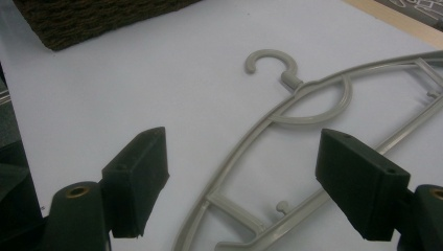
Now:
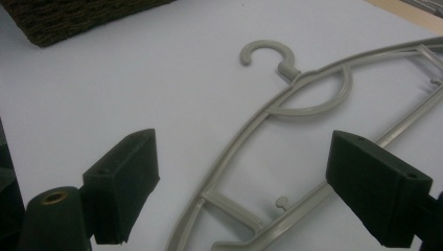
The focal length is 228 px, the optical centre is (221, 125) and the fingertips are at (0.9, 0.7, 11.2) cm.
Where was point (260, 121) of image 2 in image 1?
[263, 128]
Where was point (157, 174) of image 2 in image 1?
[167, 171]
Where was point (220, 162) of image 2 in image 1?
[225, 167]
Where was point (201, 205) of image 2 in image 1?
[205, 207]
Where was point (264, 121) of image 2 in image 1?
[267, 129]
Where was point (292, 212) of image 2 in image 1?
[291, 216]
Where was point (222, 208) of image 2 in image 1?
[225, 210]
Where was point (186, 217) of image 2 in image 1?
[192, 218]
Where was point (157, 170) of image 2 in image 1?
[167, 168]
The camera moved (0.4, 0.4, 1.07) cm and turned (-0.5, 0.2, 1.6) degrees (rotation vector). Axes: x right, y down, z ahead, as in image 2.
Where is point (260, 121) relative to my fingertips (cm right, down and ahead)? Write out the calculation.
Match in image 1: (263, 128)
Lens distortion: small
Without the rotation = (263, 128) rotated by (0.5, -0.2, -1.6) degrees = (262, 125)
Parallax in y = 125 − 121 = 4 px, too small to triangulate
Depth ≈ 21.9 cm
Right of the camera = (x − centre x) × depth ÷ focal length = (260 − 221) × 21.9 ÷ 228 = 3.7 cm
Down from the camera = (y − centre y) × depth ÷ focal length = (121 − 125) × 21.9 ÷ 228 = -0.4 cm
Offset = (right, down, depth) − fingertips = (3.7, -0.4, 21.9) − (0.9, 0.7, 11.2) = (2.8, -1.1, 10.7) cm
Would the fingertips close on that exact spot? no
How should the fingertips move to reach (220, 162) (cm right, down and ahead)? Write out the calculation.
Match in image 1: (225, 167)
Lens distortion: small
Without the rotation = (225, 167) rotated by (0.5, -0.2, -1.6) degrees = (225, 165)
Parallax in x = 225 − 220 = 5 px, too small to triangulate
Depth ≈ 19.5 cm
Right of the camera = (x − centre x) × depth ÷ focal length = (220 − 221) × 19.5 ÷ 228 = -0.1 cm
Down from the camera = (y − centre y) × depth ÷ focal length = (162 − 125) × 19.5 ÷ 228 = 3.2 cm
Offset = (right, down, depth) − fingertips = (-0.1, 3.2, 19.5) − (0.9, 0.7, 11.2) = (-1.0, 2.5, 8.3) cm
Would the fingertips close on that exact spot? no
